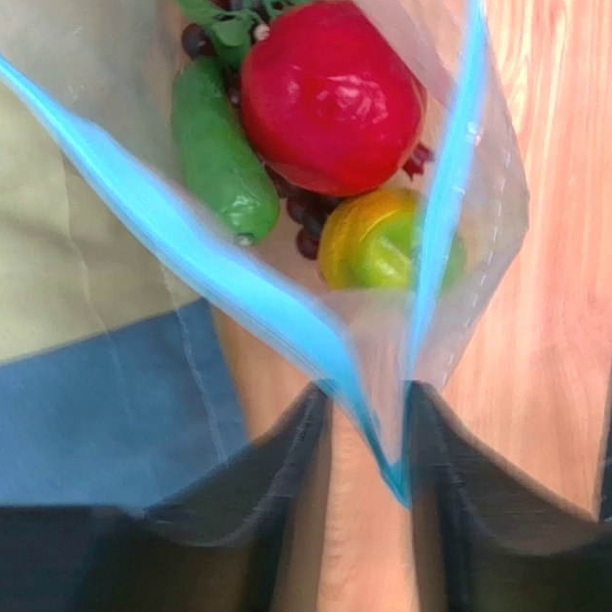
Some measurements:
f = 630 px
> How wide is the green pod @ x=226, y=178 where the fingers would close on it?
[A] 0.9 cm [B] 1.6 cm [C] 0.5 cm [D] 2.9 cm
[D]
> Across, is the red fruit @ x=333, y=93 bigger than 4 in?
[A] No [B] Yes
[A]
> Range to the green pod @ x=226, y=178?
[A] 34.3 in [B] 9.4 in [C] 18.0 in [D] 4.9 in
[B]
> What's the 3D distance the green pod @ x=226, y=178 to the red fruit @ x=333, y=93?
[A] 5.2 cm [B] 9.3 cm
[A]
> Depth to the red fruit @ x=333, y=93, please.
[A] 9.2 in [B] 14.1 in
[A]
